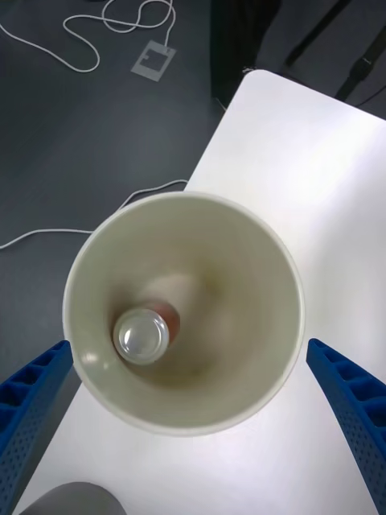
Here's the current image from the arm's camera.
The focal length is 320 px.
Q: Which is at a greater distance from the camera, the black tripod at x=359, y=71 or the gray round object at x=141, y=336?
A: Of the pair the black tripod at x=359, y=71 and the gray round object at x=141, y=336, the one farther out is the black tripod.
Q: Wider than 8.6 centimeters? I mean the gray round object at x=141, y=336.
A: No.
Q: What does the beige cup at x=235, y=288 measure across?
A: The breadth of the beige cup at x=235, y=288 is about 20.2 centimeters.
